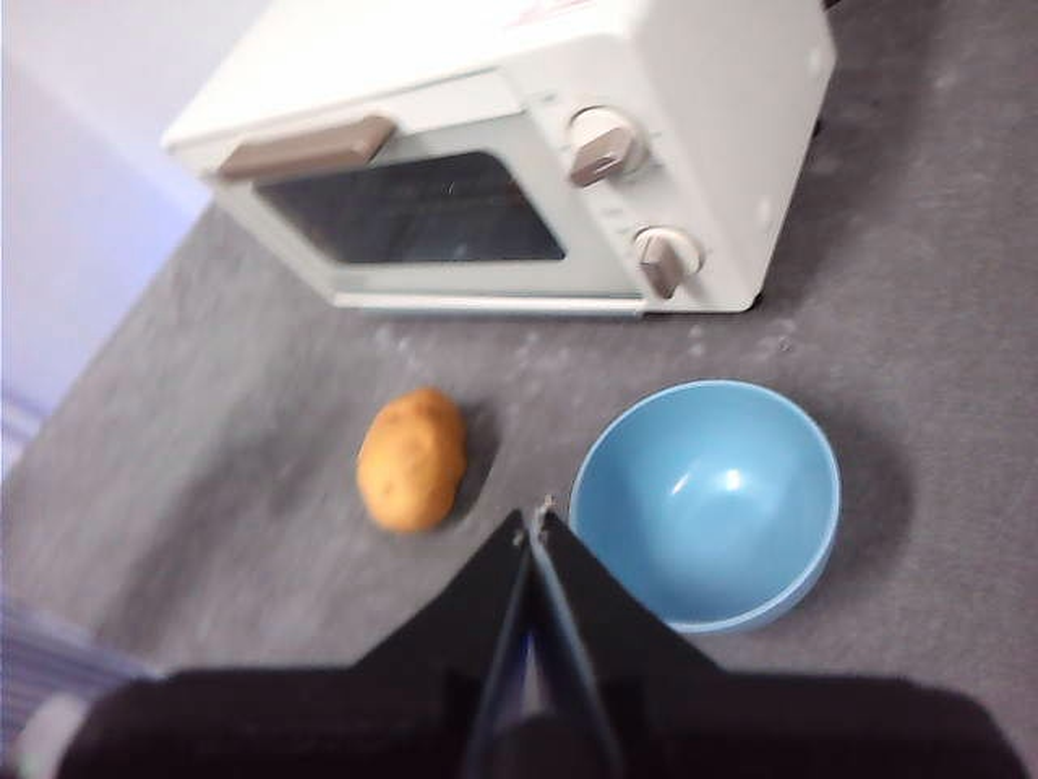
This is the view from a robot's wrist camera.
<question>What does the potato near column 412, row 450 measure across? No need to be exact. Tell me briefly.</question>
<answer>Looks like 65 mm.</answer>
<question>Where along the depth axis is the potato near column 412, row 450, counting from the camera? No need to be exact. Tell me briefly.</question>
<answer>Close to 433 mm.</answer>
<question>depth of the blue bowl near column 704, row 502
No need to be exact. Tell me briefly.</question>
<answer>Approximately 378 mm.</answer>
